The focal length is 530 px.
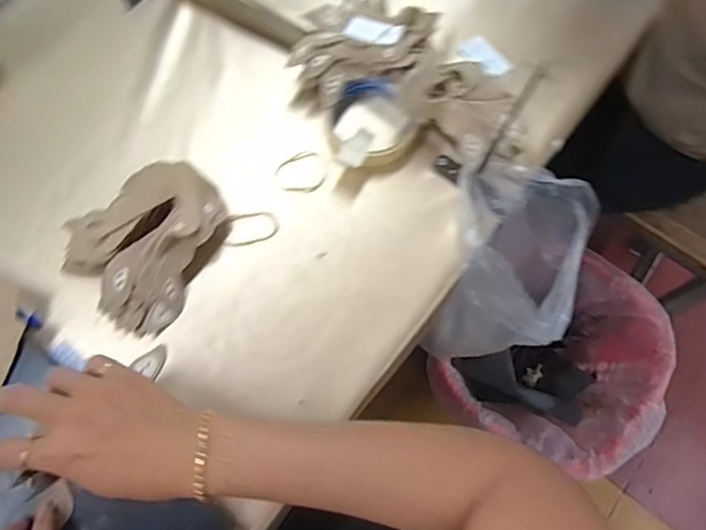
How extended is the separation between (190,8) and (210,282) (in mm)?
291

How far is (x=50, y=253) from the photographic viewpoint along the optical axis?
472 millimetres

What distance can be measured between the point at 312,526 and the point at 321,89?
393mm

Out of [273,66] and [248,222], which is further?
[273,66]

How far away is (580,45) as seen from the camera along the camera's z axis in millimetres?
570

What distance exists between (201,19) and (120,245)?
0.844 ft

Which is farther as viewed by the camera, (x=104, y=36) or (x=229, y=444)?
(x=104, y=36)

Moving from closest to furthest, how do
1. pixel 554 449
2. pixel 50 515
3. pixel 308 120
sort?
1. pixel 50 515
2. pixel 308 120
3. pixel 554 449

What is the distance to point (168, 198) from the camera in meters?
0.471

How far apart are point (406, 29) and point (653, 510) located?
3.852ft

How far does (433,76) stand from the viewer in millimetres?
465

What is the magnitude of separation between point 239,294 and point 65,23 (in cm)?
34.3

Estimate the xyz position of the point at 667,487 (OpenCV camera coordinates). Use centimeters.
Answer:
(68.2, 48.2, 117.2)

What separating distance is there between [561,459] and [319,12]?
696 mm

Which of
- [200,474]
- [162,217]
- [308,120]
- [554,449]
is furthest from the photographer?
[554,449]

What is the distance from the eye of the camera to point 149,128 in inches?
20.24

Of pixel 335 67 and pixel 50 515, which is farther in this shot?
pixel 335 67

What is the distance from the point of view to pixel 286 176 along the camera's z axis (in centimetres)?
50.7

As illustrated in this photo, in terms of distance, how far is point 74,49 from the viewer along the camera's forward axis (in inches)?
21.16

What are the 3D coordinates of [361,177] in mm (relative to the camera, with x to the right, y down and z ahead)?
(8, -83, 511)

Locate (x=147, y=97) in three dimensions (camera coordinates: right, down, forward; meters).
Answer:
(-0.203, -0.165, 0.524)

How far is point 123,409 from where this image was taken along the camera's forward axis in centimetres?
34.2

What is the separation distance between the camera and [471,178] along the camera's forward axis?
0.485 meters
